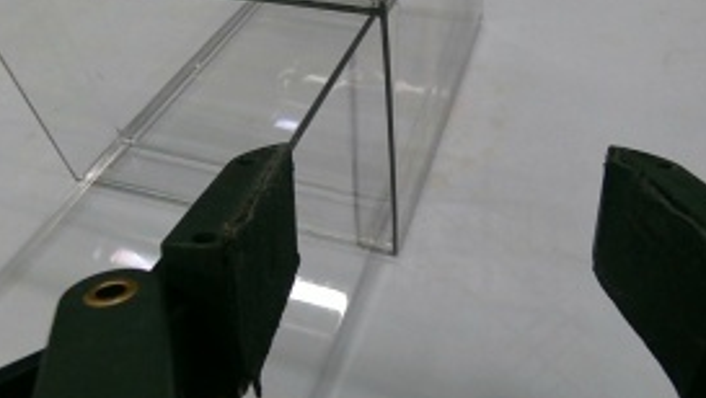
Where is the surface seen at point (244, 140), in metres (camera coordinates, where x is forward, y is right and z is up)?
(0.285, -0.053, 0.029)

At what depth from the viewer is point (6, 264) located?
9.67 inches

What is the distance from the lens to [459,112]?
286 mm

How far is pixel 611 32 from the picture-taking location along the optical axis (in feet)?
1.071

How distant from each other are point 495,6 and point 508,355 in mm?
242

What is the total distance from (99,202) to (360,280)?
0.128 metres

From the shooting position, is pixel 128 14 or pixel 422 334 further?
pixel 128 14

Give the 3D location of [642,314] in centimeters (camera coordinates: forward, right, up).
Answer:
(8.3, 4.4, -1.8)

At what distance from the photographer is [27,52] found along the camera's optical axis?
0.730 feet

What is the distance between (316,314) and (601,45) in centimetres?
23.4

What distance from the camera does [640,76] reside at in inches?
11.69

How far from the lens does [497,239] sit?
231 mm

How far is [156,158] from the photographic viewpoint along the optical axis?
0.281 meters

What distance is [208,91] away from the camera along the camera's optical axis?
0.312m

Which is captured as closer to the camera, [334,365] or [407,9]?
[407,9]

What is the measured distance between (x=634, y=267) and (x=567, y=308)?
0.132 meters

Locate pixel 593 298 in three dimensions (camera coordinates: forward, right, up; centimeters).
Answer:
(21.0, 9.2, -3.8)

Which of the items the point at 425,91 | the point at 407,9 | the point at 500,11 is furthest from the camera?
the point at 500,11

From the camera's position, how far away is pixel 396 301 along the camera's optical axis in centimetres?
21.6

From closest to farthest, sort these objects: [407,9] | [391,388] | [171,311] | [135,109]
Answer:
[171,311] < [407,9] < [391,388] < [135,109]

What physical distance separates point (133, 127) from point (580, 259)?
221mm

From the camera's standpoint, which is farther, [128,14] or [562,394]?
[128,14]
